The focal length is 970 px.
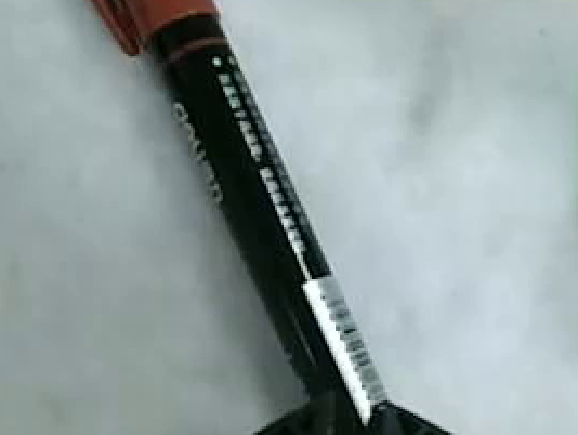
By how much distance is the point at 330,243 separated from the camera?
0.14m

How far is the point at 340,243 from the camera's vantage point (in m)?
0.14

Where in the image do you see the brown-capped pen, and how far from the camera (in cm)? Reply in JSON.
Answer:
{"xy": [224, 128], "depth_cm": 13.9}

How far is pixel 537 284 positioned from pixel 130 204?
2.33 inches

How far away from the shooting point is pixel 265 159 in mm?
139

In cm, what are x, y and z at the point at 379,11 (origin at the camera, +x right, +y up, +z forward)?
(1.3, 3.0, 14.6)

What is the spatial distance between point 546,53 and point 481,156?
0.02 m

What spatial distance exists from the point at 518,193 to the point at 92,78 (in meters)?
0.06

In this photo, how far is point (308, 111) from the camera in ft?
0.47

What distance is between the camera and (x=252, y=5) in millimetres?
146

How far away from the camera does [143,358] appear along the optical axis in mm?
138

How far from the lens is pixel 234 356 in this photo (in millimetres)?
138

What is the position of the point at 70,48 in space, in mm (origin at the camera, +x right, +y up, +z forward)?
(-30, 24, 146)

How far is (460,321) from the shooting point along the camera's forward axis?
0.14 meters

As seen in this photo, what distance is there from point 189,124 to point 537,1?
0.180 feet
